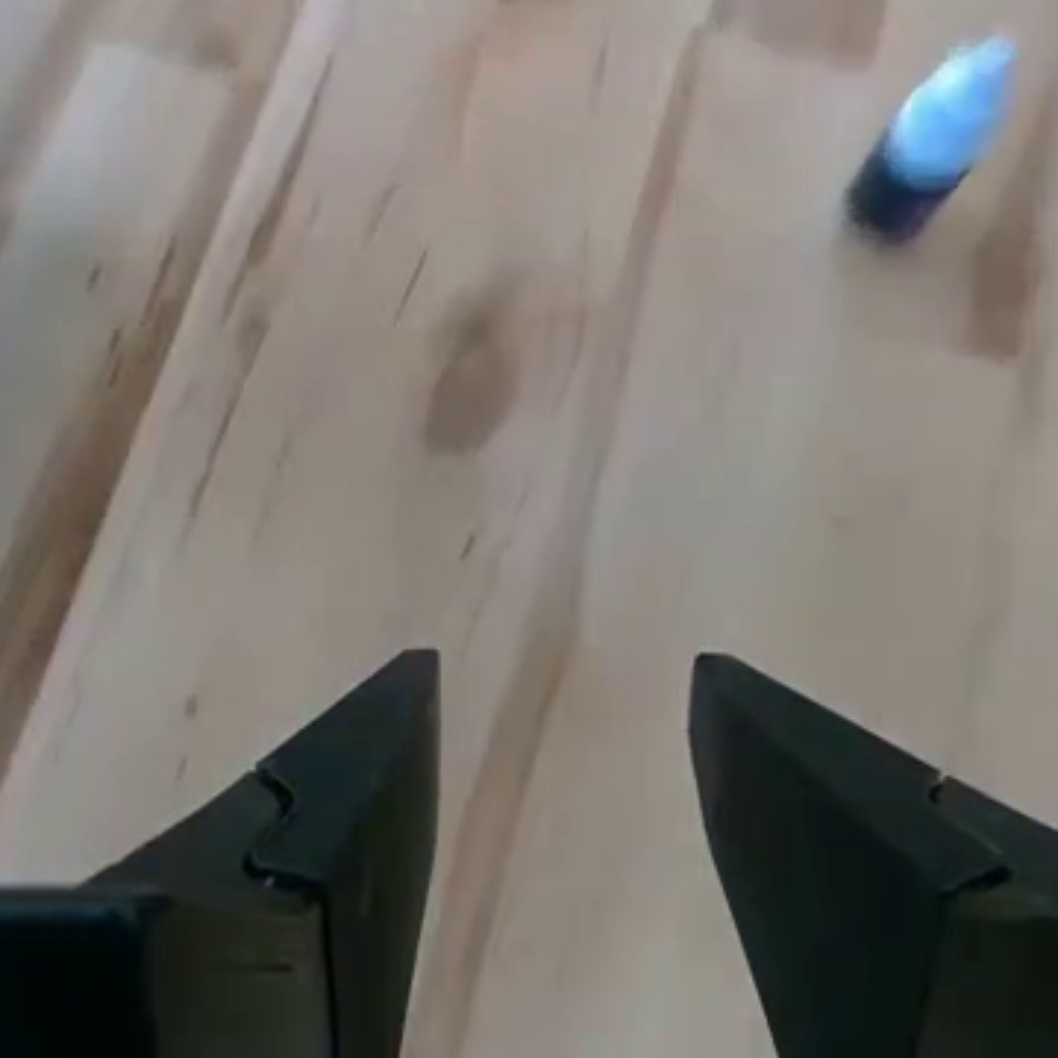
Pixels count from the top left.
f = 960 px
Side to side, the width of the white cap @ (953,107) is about 16 millimetres.
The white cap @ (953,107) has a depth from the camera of 173 millimetres.
